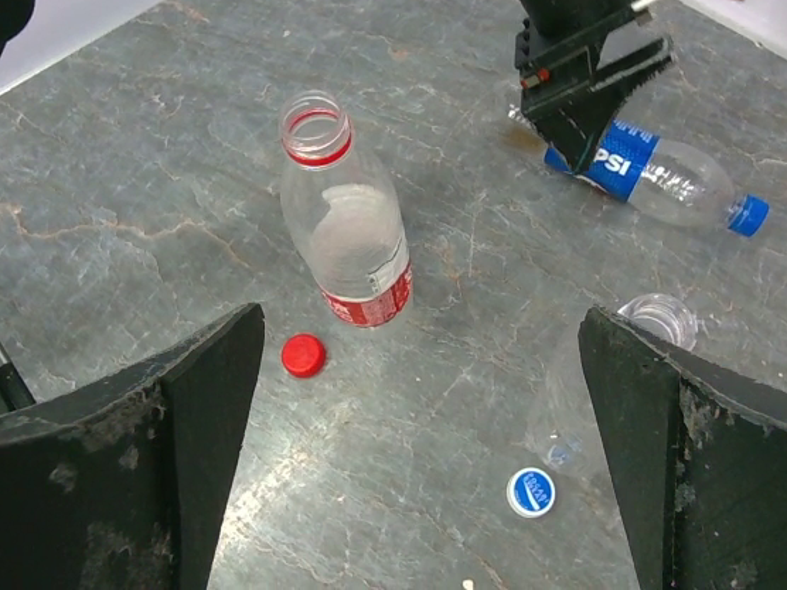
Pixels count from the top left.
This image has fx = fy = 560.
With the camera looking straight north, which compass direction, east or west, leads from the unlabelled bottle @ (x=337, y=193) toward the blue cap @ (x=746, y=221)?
east
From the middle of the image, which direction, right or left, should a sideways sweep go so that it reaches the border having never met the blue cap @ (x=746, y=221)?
left
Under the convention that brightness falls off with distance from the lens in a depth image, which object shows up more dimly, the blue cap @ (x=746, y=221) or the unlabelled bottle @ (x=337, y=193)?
the blue cap
